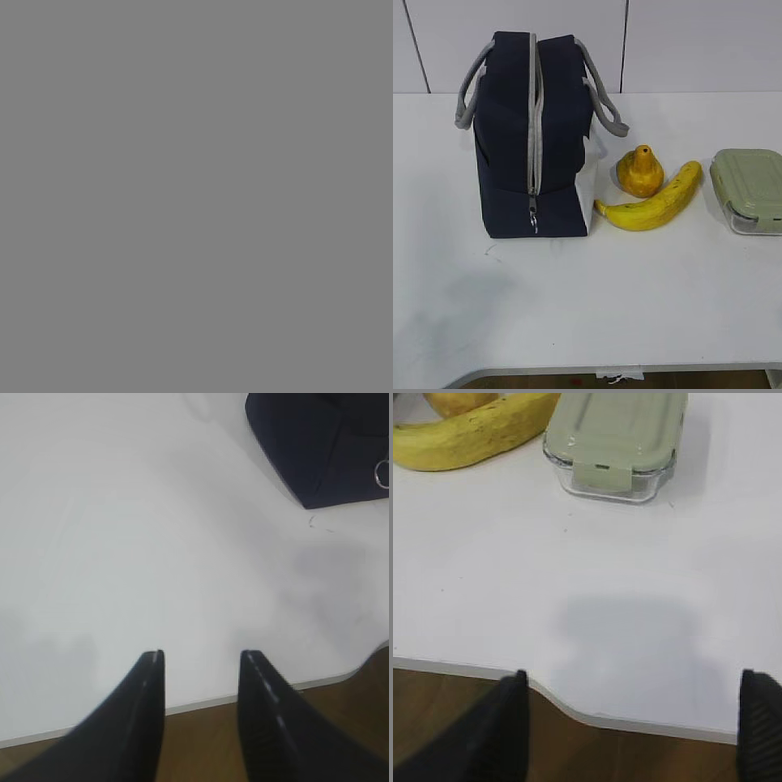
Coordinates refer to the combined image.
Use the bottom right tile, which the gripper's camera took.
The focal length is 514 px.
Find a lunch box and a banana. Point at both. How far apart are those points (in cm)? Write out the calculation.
Lunch box: pixel (617, 429), depth ≈ 40.2 cm
Banana: pixel (466, 429), depth ≈ 43.5 cm
Gap across the image ≈ 12.9 cm
Depth gap = 43.5 − 40.2 = 3.3 cm
Straight-line distance = √(gap across the image² + depth gap²) = √(12.9² + 3.3²) = 13.3 cm
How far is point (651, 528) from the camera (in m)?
0.429
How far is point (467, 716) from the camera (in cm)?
9.7
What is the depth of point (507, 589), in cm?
38.7
